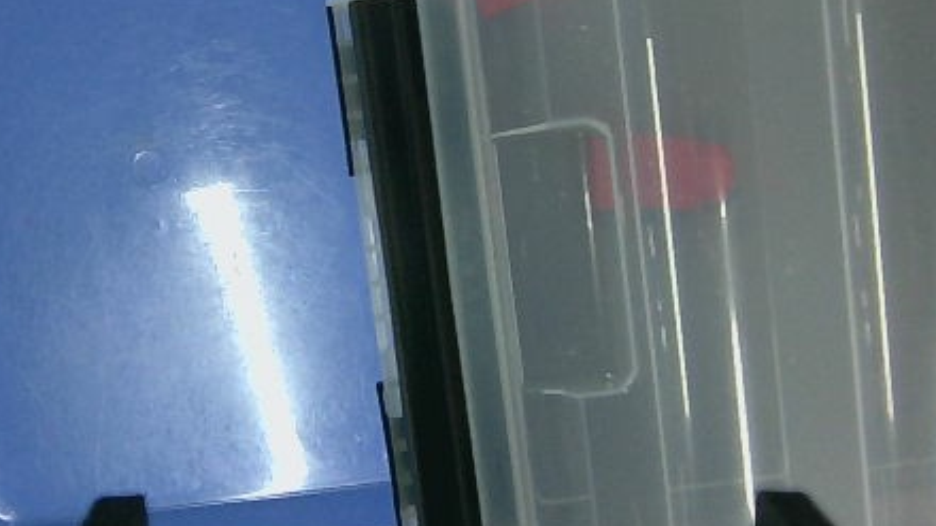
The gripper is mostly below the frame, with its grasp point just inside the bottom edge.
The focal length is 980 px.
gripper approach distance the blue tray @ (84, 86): 32.1 centimeters.
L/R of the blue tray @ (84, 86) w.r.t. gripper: Left.
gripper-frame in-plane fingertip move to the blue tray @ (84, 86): Left by 15.5 centimeters, up by 5.4 centimeters.
